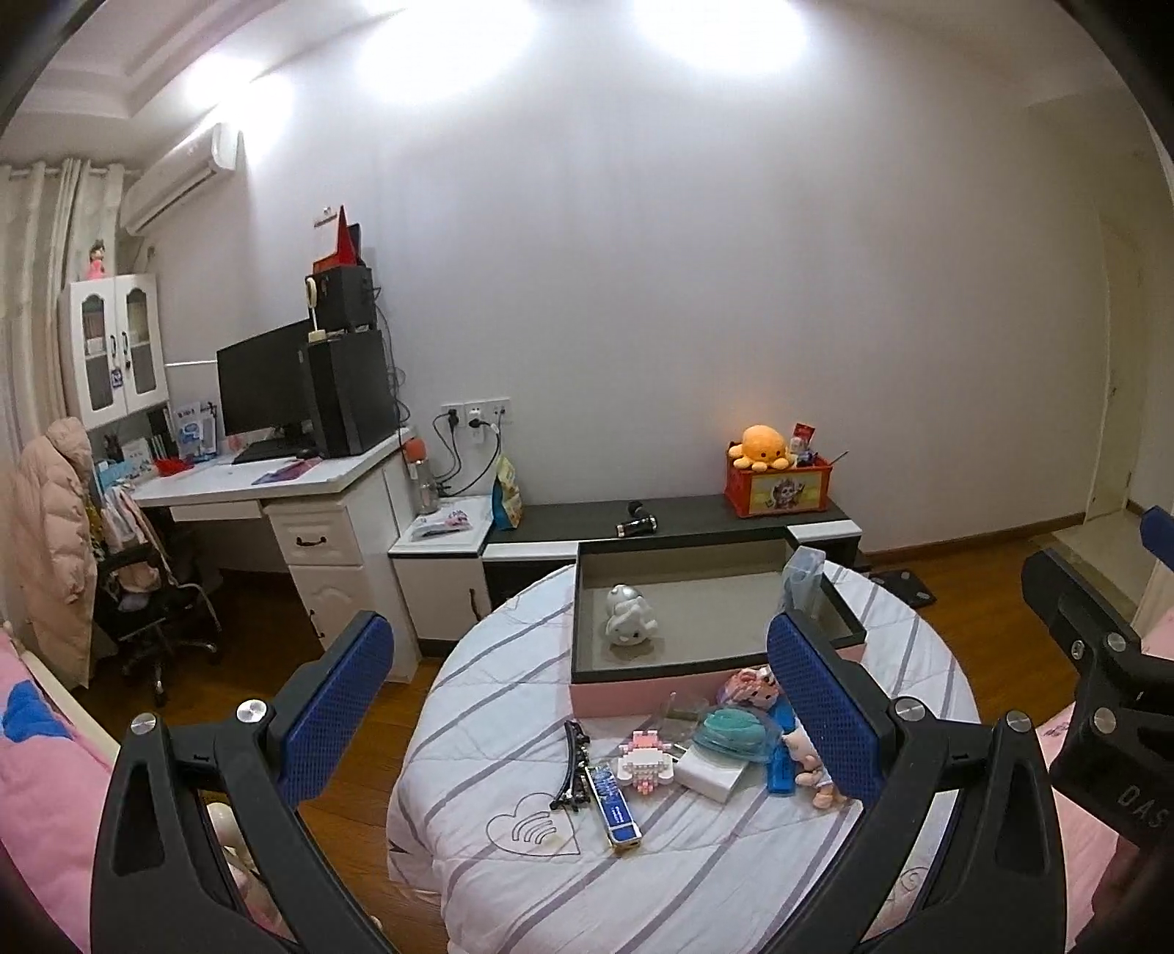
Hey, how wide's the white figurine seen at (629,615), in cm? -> Around 4.8 centimeters, I'd say.
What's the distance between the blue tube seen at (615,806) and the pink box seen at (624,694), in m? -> approx 0.105 meters
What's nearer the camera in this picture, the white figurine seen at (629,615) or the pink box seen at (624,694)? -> I'd say the pink box.
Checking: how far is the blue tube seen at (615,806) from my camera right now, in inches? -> Roughly 10.5 inches from the viewpoint.
